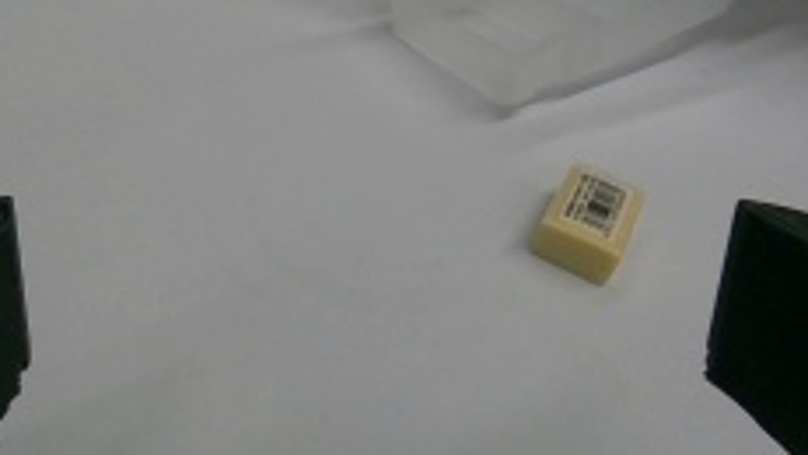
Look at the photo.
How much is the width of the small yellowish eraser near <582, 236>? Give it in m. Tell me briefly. It's about 0.023 m across.
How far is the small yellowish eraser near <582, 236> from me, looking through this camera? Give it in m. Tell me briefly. Roughly 0.207 m.
